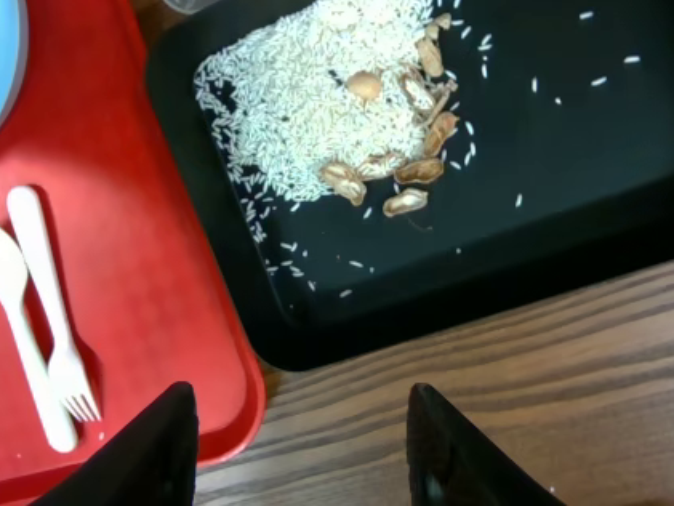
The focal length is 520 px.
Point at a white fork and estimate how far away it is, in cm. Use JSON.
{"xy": [52, 314], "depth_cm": 33.2}
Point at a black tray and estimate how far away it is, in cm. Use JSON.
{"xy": [626, 122], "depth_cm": 25.5}
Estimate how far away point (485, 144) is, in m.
0.27
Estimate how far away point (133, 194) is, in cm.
31.3
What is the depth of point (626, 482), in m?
0.28
